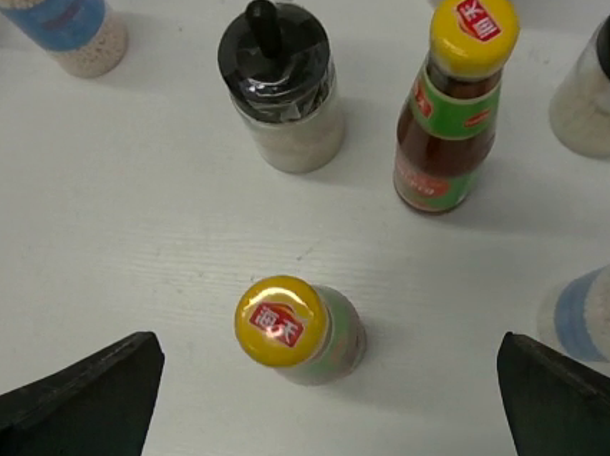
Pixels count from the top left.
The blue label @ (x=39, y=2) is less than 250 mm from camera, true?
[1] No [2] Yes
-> 1
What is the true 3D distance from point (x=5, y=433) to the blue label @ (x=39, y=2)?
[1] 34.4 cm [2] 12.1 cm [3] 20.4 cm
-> 1
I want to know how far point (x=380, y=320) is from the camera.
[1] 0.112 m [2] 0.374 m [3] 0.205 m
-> 2
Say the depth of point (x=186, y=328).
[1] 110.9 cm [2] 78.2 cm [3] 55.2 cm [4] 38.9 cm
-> 4
